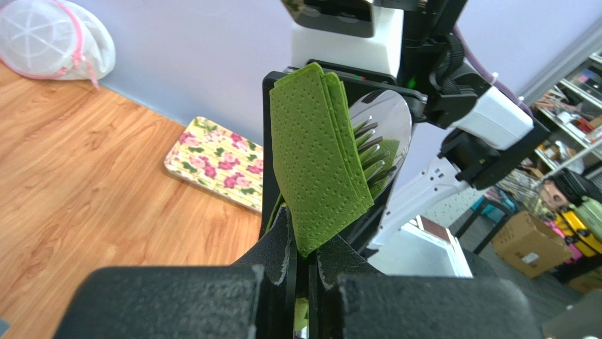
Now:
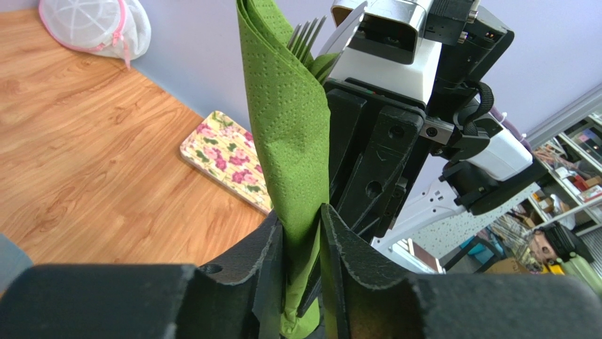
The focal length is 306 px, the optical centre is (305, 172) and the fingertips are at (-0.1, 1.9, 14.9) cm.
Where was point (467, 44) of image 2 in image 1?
[428, 3]
